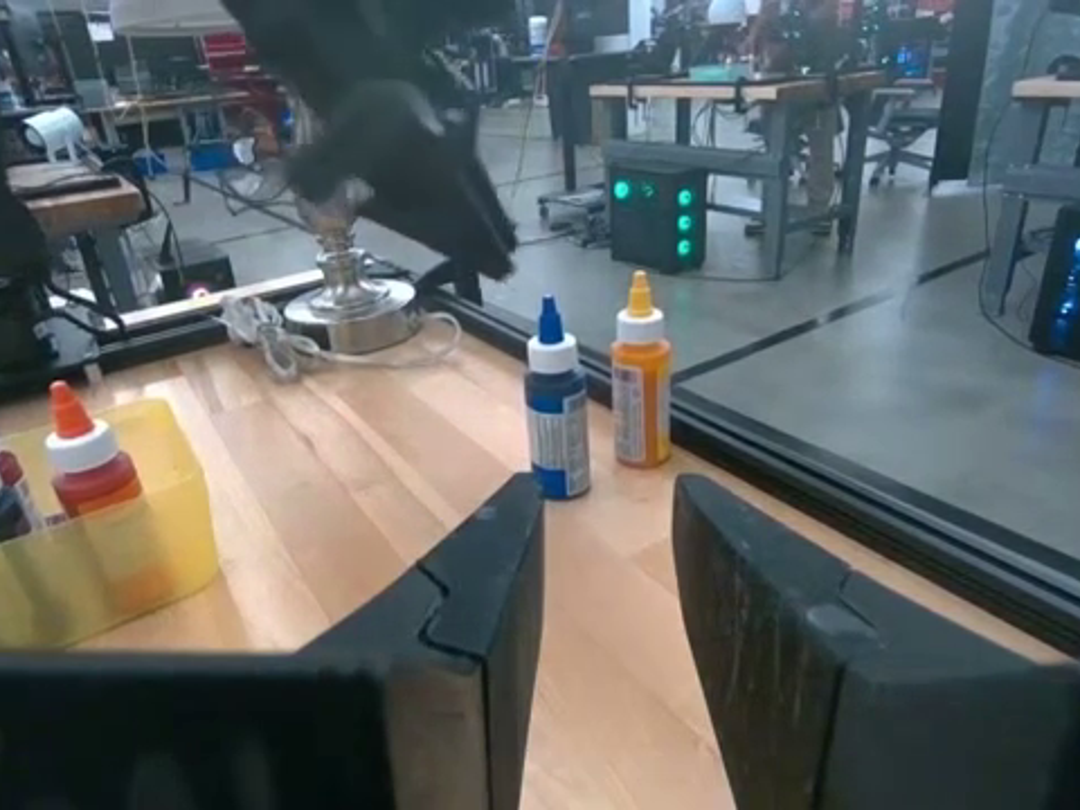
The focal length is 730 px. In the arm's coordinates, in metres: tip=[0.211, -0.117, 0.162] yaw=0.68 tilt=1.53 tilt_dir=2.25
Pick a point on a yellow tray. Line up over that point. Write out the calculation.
Yellow tray: pixel (41, 592)
Spot straight below the gripper: below the picture
Gap right in the picture ≈ -0.243 m
Gap up in the picture ≈ 0.176 m
Picture right, in the arm's axes = (cos(yaw), sin(yaw)) = (cos(0.68), sin(0.68)) = (0.778, 0.629)
Picture up, in the arm's axes = (-sin(yaw), cos(yaw)) = (-0.629, 0.778)
Move = gap right * picture right + gap up * picture up = -0.243 * (0.778, 0.629) + 0.176 * (-0.629, 0.778) = (-0.300, -0.016) m
Target = tip + move = (0.211, -0.117) + (-0.300, -0.016) = (-0.089, -0.133) m
Distance to move = sqrt((-0.300)^2 + (-0.016)^2) = 0.300 m
Lined up before the move (within 0.02 m)? 0.300 >= 0.02, so no
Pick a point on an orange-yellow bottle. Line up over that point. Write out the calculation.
Orange-yellow bottle: pixel (640, 349)
Spot straight below the gripper: below the picture
Gap right in the picture ≈ 0.049 m
Gap up in the picture ≈ 0.313 m
Picture right, in the arm's axes = (cos(yaw), sin(yaw)) = (cos(0.68), sin(0.68)) = (0.778, 0.629)
Picture up, in the arm's axes = (-sin(yaw), cos(yaw)) = (-0.629, 0.778)
Move = gap right * picture right + gap up * picture up = 0.049 * (0.778, 0.629) + 0.313 * (-0.629, 0.778) = (-0.159, 0.274) m
Target = tip + move = (0.211, -0.117) + (-0.159, 0.274) = (0.052, 0.157) m
Distance to move = sqrt((-0.159)^2 + 0.274^2) = 0.317 m
Lined up before the move (within 0.02 m)? 0.317 >= 0.02, so no
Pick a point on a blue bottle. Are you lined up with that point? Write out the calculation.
Blue bottle: pixel (556, 385)
Spot straight below the gripper: below the picture
Gap right in the picture ≈ -0.002 m
Gap up in the picture ≈ 0.279 m
Picture right, in the arm's axes = (cos(yaw), sin(yaw)) = (cos(0.68), sin(0.68)) = (0.778, 0.629)
Picture up, in the arm's axes = (-sin(yaw), cos(yaw)) = (-0.629, 0.778)
Move = gap right * picture right + gap up * picture up = -0.002 * (0.778, 0.629) + 0.279 * (-0.629, 0.778) = (-0.177, 0.216) m
Target = tip + move = (0.211, -0.117) + (-0.177, 0.216) = (0.034, 0.099) m
Distance to move = sqrt((-0.177)^2 + 0.216^2) = 0.279 m
Lined up (within 0.02 m)? 0.279 >= 0.02, so no
